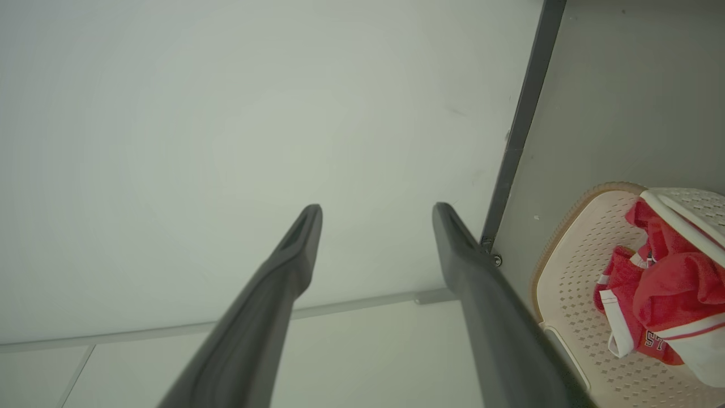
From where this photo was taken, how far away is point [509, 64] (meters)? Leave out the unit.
0.569
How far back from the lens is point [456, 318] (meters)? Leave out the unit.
0.842
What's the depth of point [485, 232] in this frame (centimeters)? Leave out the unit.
81.4
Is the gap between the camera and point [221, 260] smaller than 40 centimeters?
No.
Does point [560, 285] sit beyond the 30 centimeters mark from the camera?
Yes.
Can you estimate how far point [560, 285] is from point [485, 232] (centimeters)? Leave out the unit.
34.7
